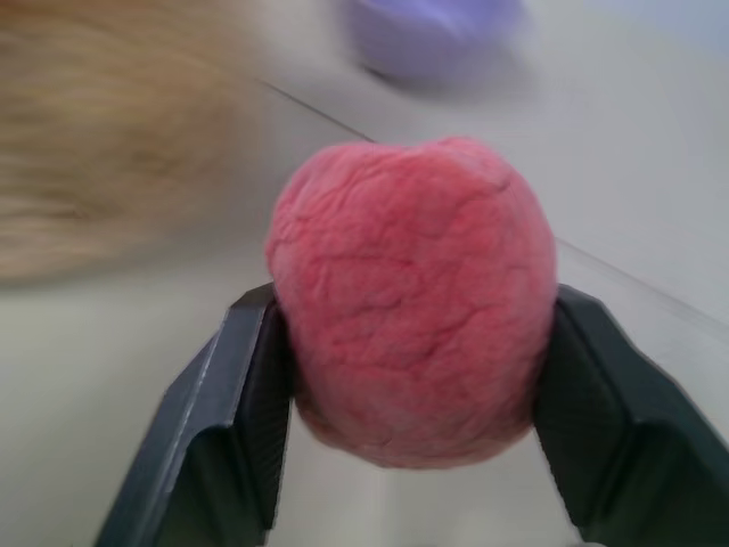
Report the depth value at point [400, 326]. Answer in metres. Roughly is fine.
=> 0.07 metres.
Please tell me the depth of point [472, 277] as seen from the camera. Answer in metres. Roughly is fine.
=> Maybe 0.07 metres.
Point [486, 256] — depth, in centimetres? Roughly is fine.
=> 7 centimetres or so.
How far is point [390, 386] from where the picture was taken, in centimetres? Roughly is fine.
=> It's about 7 centimetres away.
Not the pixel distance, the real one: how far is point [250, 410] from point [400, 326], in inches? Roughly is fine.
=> 1 inch or so.
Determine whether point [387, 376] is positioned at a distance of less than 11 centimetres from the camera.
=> yes
